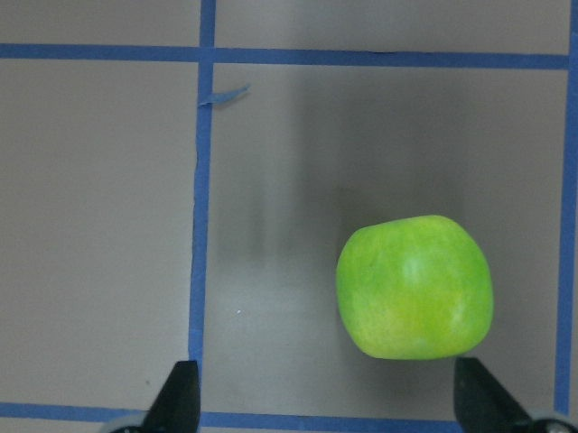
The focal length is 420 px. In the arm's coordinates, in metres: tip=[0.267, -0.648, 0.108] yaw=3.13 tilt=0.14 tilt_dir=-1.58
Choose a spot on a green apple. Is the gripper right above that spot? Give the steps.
Green apple: at (416, 286)
Spot straight below the gripper: (312, 309)
Offset right in the picture ≈ 0.047 m
Offset up in the picture ≈ 0.026 m
Picture right, in the arm's axes = (cos(yaw), sin(yaw)) = (cos(3.13), sin(3.13)) = (-1.000, 0.012)
Picture up, in the arm's axes = (-sin(yaw), cos(yaw)) = (-0.012, -1.000)
Move = offset right · picture right + offset up · picture up = 0.047 · (-1.000, 0.012) + 0.026 · (-0.012, -1.000) = (-0.047, -0.025) m
New position = tip + move = (0.267, -0.648) + (-0.047, -0.025) = (0.220, -0.673) m
Distance to move = √((-0.047)² + (-0.025)²) = 0.053 m
Lined up (within 0.02 m)? 0.053 ≥ 0.02, so no
